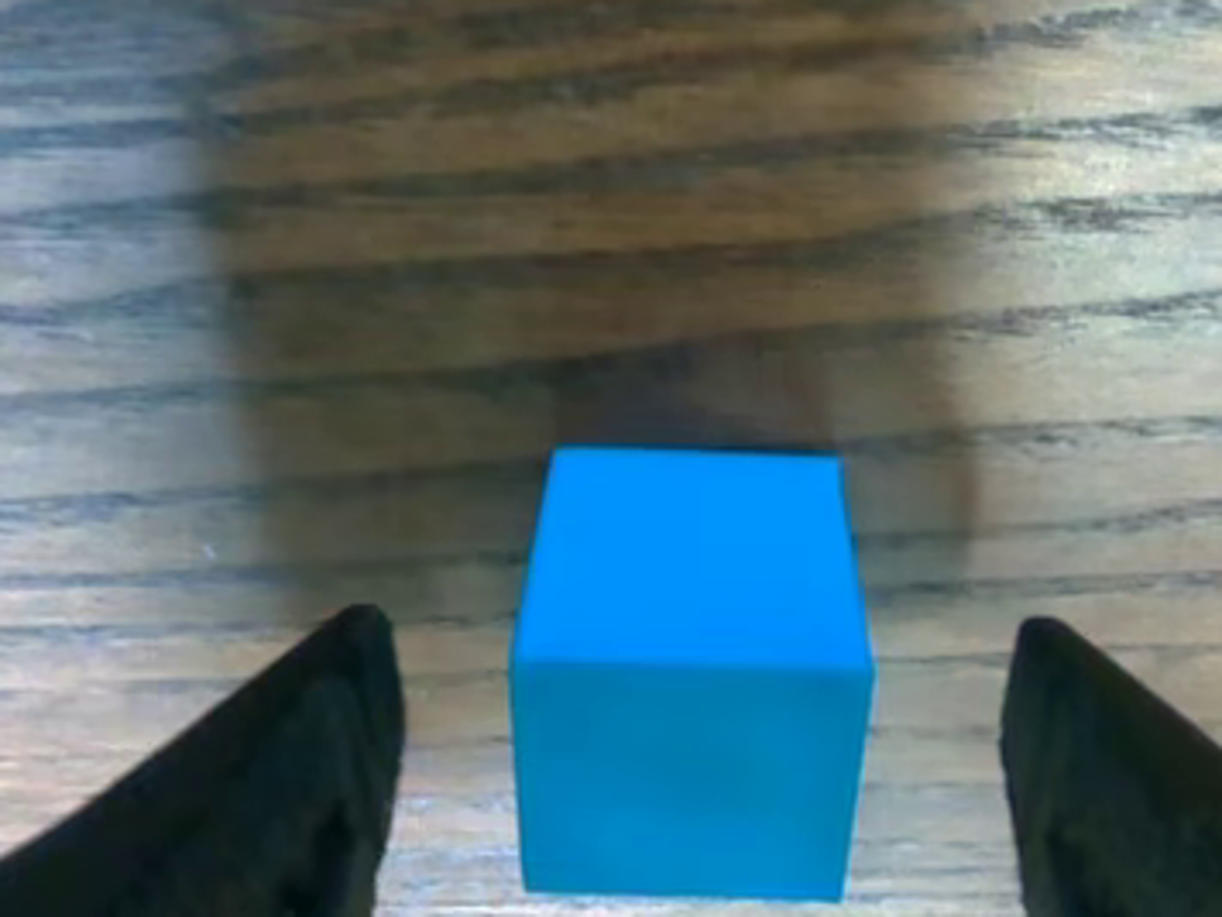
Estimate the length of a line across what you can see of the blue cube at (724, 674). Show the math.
Actual span ≈ 2.6 cm
Edge pixels: (509, 670), (876, 678)
Apparent span = √((876 − 509)² + (678 − 670)²) = 367 px
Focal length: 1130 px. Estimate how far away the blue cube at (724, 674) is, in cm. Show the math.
Depth = focal length × actual span ÷ apparent span = 1130 × 2.6 ÷ 367 = 8.0 cm
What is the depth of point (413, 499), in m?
0.103
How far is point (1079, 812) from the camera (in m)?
0.078
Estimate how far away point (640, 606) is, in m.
0.083
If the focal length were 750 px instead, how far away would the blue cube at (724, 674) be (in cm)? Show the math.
Depth = focal length × actual span ÷ apparent span = 750 × 2.6 ÷ 367 = 5.3 cm
